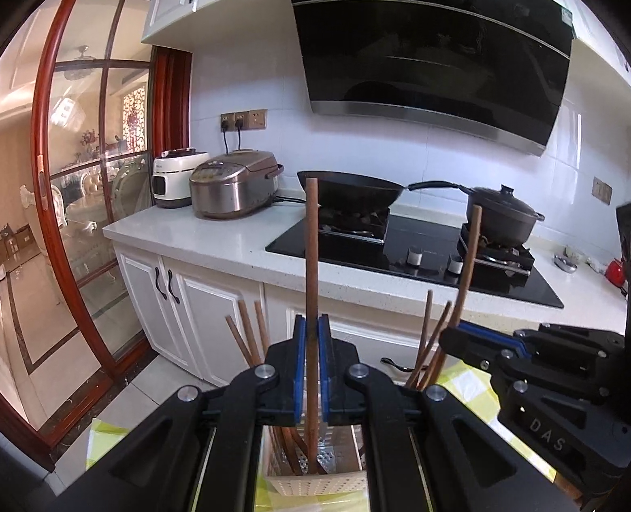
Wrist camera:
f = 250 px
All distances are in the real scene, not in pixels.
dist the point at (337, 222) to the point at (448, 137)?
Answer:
Best guess: 58 centimetres.
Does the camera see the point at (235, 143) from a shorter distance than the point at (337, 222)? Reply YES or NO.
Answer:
NO
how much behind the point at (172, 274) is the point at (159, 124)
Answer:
About 29 centimetres further away.
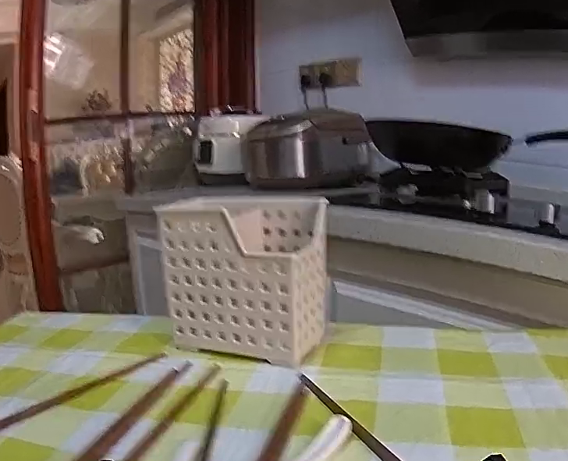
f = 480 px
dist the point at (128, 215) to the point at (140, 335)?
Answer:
Best guess: 97 centimetres.
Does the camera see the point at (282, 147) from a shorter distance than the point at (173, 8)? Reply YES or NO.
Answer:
YES
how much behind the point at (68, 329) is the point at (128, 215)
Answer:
About 87 centimetres further away.
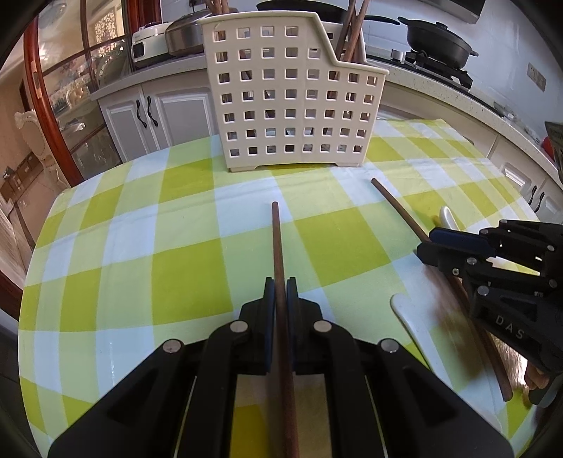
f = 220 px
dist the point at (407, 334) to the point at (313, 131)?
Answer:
Best guess: 17 centimetres.
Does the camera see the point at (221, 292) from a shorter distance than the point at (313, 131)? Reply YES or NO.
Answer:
YES
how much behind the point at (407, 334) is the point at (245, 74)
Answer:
About 2 centimetres further away.
